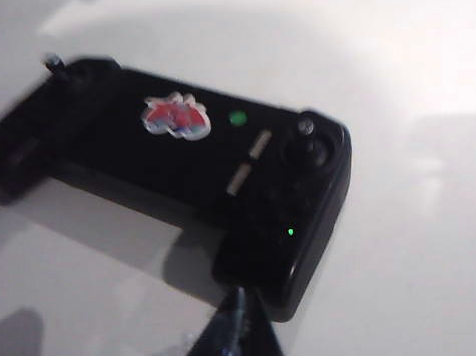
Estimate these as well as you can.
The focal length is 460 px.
fingertips to the remote control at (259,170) along approach axis: 12.7 centimetres
